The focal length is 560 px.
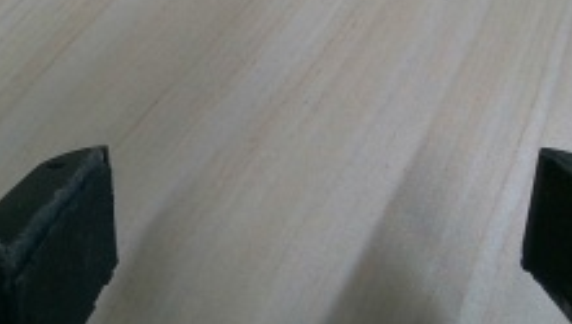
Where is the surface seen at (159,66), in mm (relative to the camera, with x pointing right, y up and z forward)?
(-30, 23, 134)

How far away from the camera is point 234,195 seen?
125mm

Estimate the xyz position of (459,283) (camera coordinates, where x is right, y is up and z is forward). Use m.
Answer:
(0.038, -0.027, 0.125)

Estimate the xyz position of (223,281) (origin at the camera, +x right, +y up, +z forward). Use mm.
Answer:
(-13, -25, 117)

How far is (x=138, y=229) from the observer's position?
11.8 cm

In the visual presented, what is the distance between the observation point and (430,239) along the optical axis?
0.128 meters

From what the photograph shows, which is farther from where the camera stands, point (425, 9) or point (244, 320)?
point (425, 9)

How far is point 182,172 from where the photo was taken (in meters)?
0.125

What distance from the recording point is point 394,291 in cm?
12.2

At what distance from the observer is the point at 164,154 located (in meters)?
0.126

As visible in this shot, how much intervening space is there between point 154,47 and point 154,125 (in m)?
0.021

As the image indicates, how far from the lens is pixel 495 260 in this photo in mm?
129

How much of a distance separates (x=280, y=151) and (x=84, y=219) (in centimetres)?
6.0

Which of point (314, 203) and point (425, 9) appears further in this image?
point (425, 9)

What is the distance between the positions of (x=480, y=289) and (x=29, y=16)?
122mm

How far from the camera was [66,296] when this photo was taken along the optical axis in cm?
7.4

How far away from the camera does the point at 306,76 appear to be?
13.9cm

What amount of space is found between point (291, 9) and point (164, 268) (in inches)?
2.90

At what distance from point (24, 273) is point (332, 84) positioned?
3.67 inches

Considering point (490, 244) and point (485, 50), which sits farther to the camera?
point (485, 50)

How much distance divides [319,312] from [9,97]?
8.3 cm
